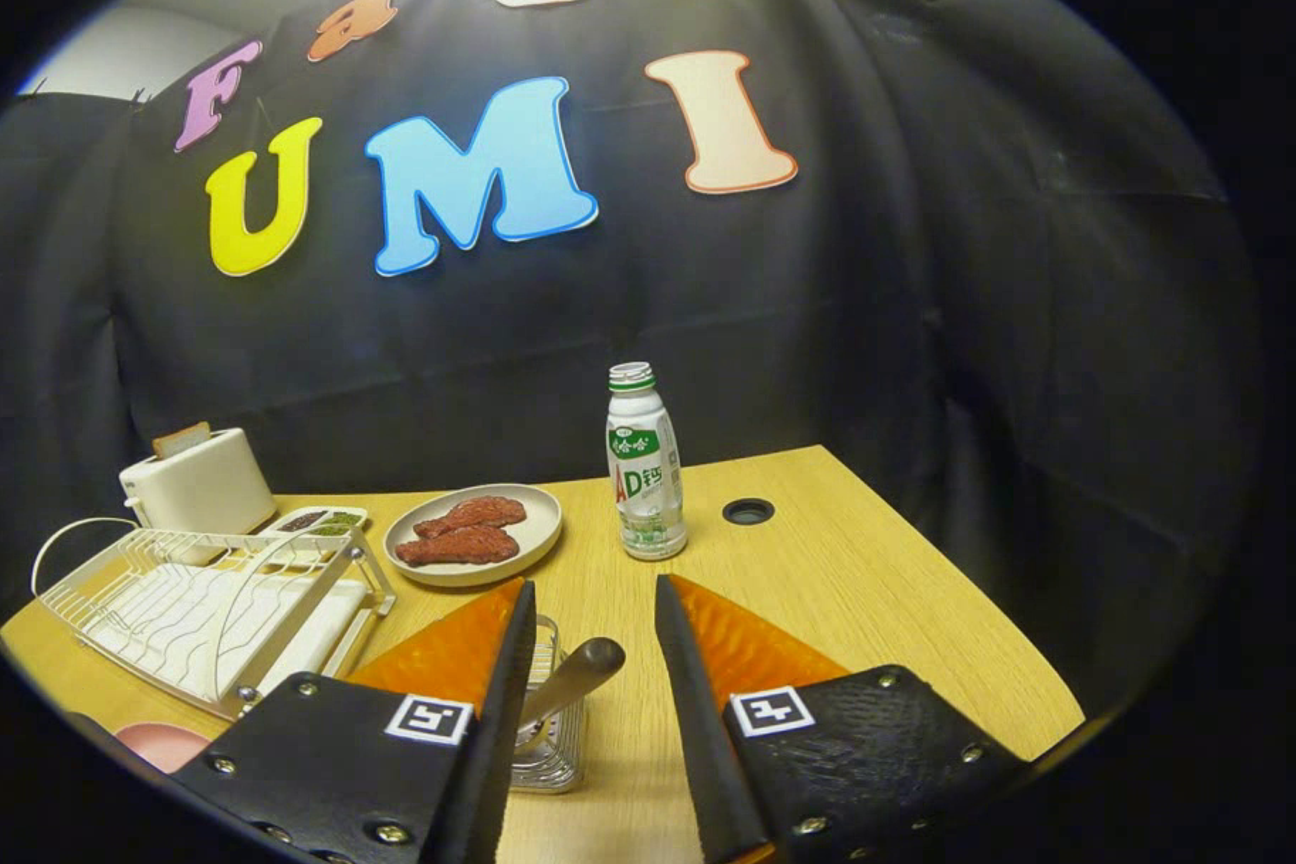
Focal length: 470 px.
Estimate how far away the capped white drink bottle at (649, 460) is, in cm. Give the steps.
Real size ≈ 6.0 cm
Edges: (607, 466), (679, 456)
Size in the image = √((679 - 607)² + (466 - 456)²) = 73 px
Depth = focal length × real size / size in the image = 470 × 6.0 / 73 = 38.6 cm
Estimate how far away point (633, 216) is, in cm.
57.1
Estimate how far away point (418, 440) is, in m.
0.661
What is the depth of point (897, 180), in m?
0.518
